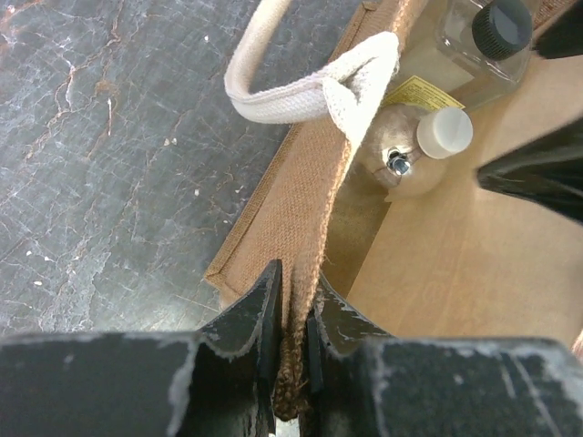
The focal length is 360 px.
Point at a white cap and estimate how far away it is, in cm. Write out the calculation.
Location: (444, 131)
Edges: (418, 142), (471, 123)
Apparent span = √((471 - 418)² + (142 - 123)²) = 56 px
Physical span ≈ 3.5 cm
Depth = focal length × physical span / apparent span = 360 × 3.5 / 56 = 22.5 cm
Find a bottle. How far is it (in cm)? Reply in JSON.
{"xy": [410, 140], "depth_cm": 24.5}
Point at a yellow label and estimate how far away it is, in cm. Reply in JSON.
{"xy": [415, 91], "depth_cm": 28.2}
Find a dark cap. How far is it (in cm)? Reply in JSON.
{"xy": [503, 25], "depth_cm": 21.3}
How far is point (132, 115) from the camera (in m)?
0.32
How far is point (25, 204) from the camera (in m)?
0.30
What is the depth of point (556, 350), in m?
0.03
